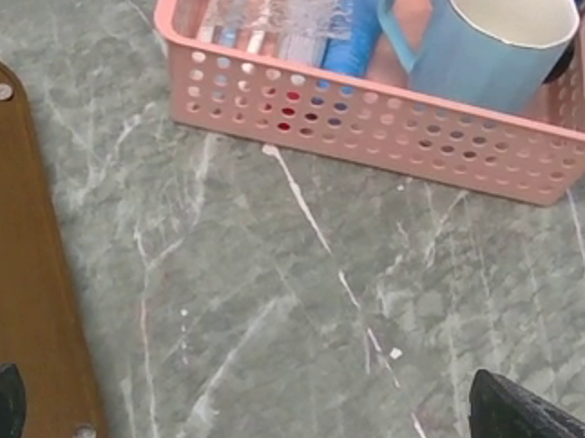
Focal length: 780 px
Input: How far do you reckon the spot at (357, 272) is from the spot at (518, 328) in cm? Return JSON.
Output: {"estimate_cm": 10.8}
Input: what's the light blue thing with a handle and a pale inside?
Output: a mug
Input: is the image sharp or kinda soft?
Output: a bit soft, low-res
Input: need distance the point at (350, 28) to the spot at (252, 214)
Give it in cm. Return JSON.
Output: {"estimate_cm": 15.0}
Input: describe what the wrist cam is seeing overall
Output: A grey, marble-patterned surface with white veins fills most of the view. A perforated plastic basket with a mug and some other items sits at the top, and a brown board-like object runs along the left edge. Dark gripper tips show in the bottom corners.
